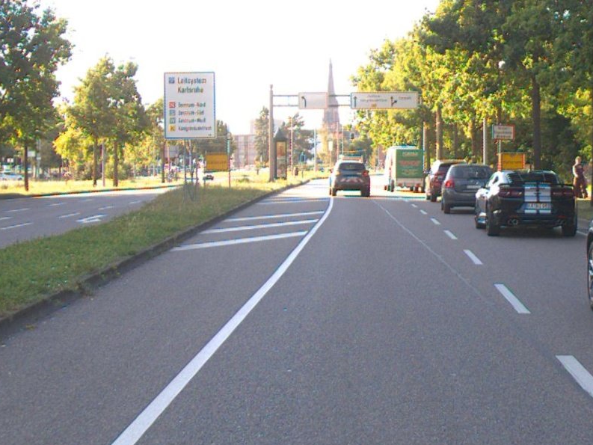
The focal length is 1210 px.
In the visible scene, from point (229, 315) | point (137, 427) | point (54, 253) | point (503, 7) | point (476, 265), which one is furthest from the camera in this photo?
point (503, 7)

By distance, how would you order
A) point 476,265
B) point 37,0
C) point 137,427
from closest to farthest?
point 137,427 → point 476,265 → point 37,0

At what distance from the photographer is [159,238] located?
2065 cm

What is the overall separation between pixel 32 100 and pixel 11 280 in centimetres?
5454

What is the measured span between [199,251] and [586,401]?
1297cm

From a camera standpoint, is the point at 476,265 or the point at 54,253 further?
the point at 476,265

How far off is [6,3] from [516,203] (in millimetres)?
45373

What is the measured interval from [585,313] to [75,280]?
5536mm

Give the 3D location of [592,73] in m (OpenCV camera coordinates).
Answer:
(8.18, -3.91, 32.70)

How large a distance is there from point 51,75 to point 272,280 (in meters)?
54.5

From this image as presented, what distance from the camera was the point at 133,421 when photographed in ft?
23.9

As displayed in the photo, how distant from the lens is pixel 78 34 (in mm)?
66746

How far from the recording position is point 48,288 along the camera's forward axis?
41.6 feet

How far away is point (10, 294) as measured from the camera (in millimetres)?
11810

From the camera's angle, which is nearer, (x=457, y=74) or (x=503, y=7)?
(x=503, y=7)

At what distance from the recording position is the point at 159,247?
20.0 metres

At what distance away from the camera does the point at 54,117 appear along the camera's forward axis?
252ft

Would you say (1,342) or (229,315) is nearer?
(1,342)

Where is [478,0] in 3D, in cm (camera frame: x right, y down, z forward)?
(667, -775, 4351)

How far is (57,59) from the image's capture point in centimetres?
6641

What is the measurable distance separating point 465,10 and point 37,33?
25.2 metres

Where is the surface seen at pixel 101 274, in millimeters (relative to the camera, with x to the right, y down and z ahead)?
(-2318, 578, 14797)

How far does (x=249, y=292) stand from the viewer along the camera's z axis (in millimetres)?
14180
